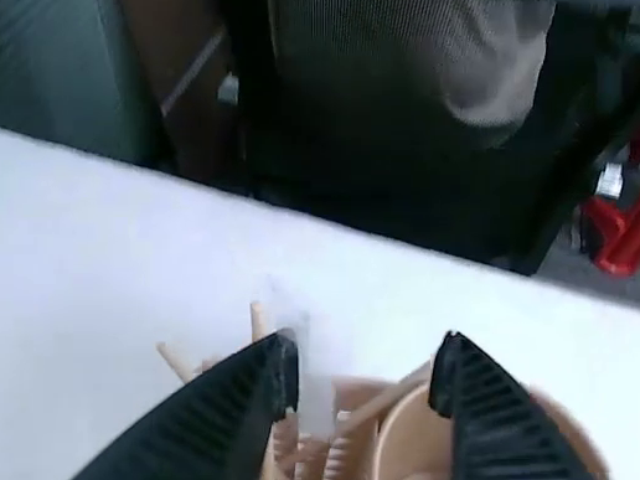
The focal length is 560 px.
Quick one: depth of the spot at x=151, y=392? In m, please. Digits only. 0.359
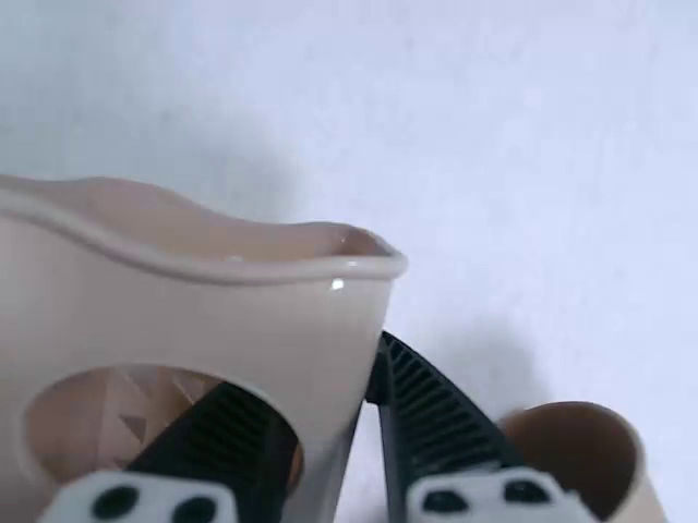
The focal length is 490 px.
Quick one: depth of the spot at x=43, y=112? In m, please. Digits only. 0.192
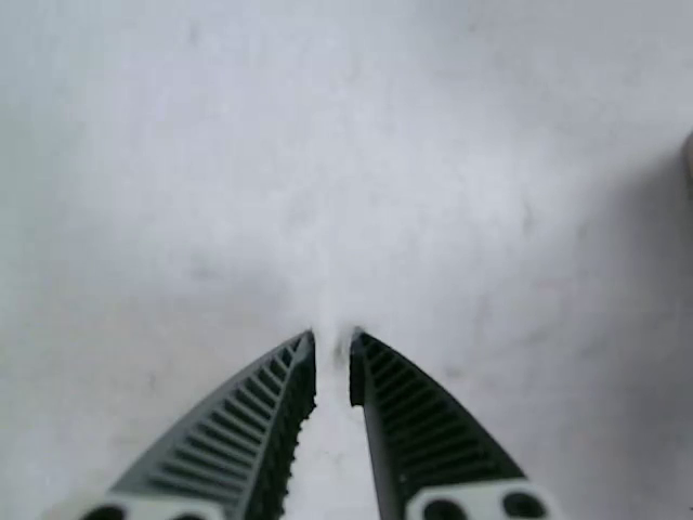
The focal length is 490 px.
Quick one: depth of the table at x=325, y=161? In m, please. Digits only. 0.170
